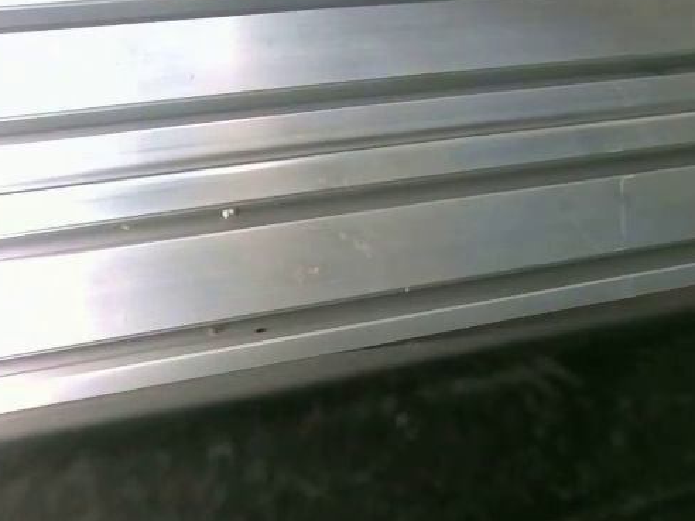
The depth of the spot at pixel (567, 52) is 23.0 centimetres.
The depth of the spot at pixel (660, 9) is 24.0 centimetres.
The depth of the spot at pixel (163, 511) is 15.7 centimetres.
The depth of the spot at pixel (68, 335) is 19.3 centimetres.
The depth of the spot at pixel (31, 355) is 19.1 centimetres.
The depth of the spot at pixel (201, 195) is 20.3 centimetres.
